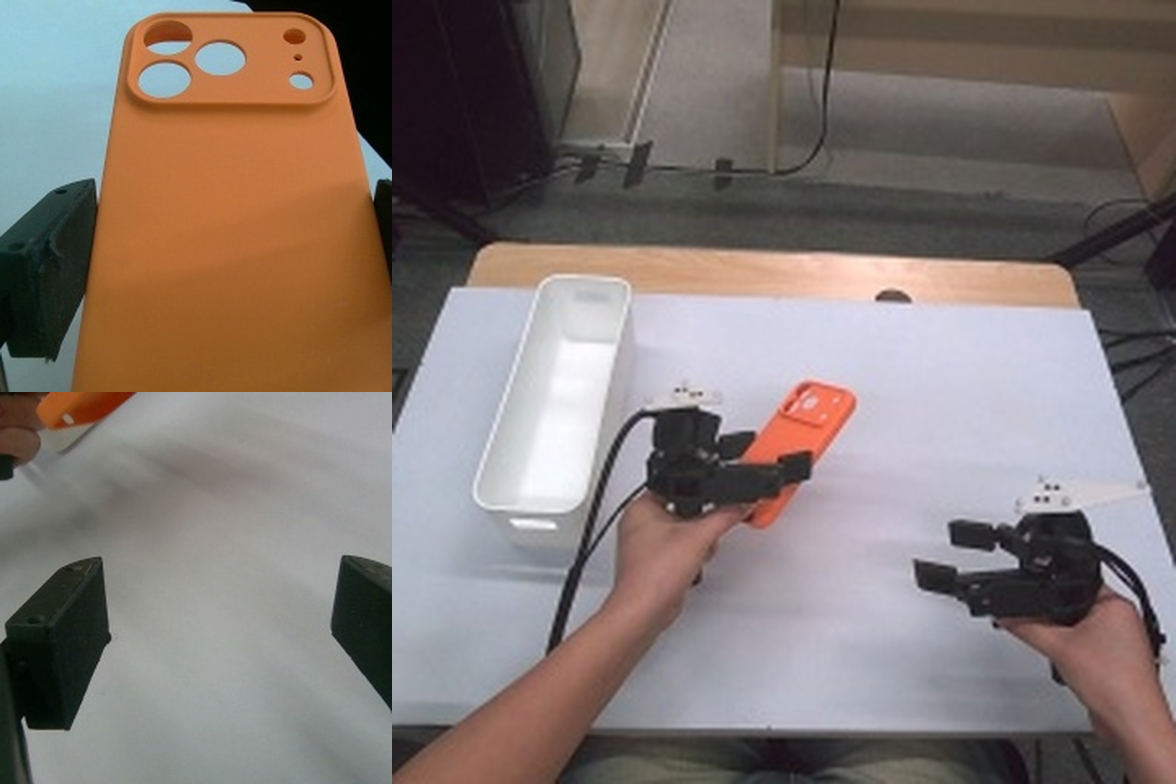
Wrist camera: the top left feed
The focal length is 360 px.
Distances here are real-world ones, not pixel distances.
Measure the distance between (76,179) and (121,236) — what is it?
0.125m

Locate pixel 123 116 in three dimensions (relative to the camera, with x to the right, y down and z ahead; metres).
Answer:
(-0.020, -0.022, 0.097)

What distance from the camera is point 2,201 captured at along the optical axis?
0.550 ft

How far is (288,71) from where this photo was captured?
0.334 feet

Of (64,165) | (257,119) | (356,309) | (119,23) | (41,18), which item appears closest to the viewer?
(356,309)

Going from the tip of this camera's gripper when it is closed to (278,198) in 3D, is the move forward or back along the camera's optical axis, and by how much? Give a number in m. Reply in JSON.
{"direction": "back", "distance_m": 0.026}

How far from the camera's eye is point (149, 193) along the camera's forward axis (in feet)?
0.286

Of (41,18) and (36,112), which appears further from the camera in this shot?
(41,18)

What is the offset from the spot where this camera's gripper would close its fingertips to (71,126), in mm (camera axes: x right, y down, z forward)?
(-86, -44, 102)

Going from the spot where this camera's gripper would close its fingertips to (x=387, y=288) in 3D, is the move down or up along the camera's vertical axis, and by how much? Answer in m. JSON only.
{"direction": "down", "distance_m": 0.018}

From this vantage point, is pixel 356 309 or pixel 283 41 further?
pixel 283 41

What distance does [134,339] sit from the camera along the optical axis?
0.238 feet

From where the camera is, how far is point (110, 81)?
0.839ft

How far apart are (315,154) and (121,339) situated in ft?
0.209

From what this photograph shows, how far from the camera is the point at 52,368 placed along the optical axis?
0.141 meters

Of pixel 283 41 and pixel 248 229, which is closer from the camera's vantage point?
pixel 248 229

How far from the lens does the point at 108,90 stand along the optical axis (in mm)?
249

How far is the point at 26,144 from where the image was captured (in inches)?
7.53

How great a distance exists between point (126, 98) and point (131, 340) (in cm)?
6.4

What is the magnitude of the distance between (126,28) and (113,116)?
9.51 inches

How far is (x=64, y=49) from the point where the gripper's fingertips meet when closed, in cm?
20.1

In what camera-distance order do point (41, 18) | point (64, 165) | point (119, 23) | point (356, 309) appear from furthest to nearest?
point (119, 23) → point (41, 18) → point (64, 165) → point (356, 309)

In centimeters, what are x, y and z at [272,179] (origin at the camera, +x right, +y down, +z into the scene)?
(1.9, -0.4, 8.8)

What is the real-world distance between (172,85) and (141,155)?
214mm

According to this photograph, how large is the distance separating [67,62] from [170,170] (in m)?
0.193

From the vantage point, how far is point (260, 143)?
0.303 ft

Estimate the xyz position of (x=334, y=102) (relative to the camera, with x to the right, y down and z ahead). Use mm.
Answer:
(38, -26, 98)
